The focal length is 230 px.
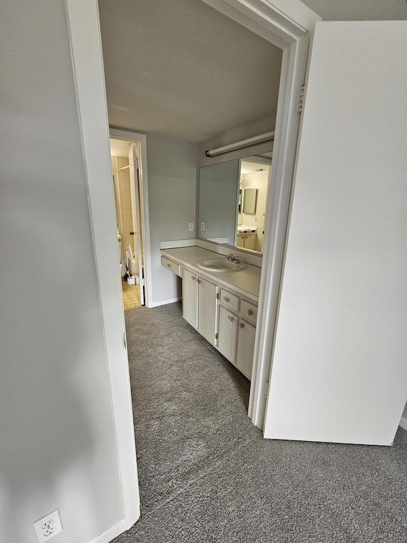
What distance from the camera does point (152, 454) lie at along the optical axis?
1.39 m

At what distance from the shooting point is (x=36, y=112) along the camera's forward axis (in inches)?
23.1

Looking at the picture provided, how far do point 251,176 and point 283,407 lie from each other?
2.02 meters

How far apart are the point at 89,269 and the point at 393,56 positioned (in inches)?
58.1

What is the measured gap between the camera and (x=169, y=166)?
2.98 metres

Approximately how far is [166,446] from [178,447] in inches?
2.9

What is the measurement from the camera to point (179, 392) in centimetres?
185

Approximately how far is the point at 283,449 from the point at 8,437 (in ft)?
4.82

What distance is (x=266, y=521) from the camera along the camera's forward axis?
1098mm

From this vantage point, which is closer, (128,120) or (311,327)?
(311,327)

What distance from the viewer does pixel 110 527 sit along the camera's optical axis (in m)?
1.01

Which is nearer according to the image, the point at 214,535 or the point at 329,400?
the point at 214,535

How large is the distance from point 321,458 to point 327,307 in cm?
97

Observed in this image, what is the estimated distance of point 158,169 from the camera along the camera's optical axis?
115 inches

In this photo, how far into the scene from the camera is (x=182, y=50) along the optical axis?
1265 mm

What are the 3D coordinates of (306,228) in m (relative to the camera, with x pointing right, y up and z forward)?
(0.51, 0.22, 1.13)

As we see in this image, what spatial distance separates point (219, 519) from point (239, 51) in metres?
2.43

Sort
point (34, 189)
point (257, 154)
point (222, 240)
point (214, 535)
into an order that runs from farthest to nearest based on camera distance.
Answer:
point (222, 240) > point (257, 154) > point (214, 535) > point (34, 189)

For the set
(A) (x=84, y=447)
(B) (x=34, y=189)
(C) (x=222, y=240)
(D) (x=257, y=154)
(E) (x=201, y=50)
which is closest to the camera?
(B) (x=34, y=189)

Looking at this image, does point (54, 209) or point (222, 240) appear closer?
point (54, 209)

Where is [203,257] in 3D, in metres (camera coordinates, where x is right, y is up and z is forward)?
(0.00, 0.17, 2.76)

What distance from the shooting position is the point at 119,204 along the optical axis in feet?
14.7

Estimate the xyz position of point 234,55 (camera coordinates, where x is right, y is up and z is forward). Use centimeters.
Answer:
(18, 123, 130)
